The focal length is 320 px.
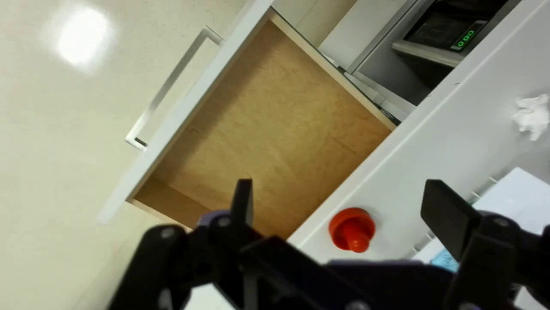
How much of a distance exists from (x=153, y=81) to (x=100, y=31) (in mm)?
241

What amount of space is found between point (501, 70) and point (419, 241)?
307mm

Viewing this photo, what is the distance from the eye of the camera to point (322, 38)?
124.4 cm

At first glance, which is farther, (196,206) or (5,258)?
(5,258)

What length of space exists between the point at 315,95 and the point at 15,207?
4.812ft

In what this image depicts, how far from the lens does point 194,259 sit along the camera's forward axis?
11.2 centimetres

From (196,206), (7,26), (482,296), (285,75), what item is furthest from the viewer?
(7,26)

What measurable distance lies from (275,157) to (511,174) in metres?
0.400

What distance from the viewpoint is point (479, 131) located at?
19.18 inches

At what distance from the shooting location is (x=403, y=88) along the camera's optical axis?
2.930 ft

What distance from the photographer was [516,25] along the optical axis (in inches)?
17.03

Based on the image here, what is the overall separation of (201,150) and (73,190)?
1053 mm

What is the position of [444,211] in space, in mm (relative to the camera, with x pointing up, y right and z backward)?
(-24, 74, -139)

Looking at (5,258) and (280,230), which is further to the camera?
(5,258)

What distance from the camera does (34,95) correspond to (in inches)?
46.69

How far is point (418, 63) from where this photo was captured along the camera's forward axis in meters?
0.773

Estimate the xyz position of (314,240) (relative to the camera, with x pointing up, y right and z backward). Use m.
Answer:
(-0.142, 0.063, -0.535)

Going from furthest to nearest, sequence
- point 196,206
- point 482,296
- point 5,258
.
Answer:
point 5,258 → point 196,206 → point 482,296

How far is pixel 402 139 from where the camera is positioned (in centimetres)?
48.3

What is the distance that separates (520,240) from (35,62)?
146.0 cm

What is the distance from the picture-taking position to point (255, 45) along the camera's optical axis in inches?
21.59

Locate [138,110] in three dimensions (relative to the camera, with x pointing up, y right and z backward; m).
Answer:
(0.186, -0.556, -1.263)

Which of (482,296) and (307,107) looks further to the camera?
(307,107)
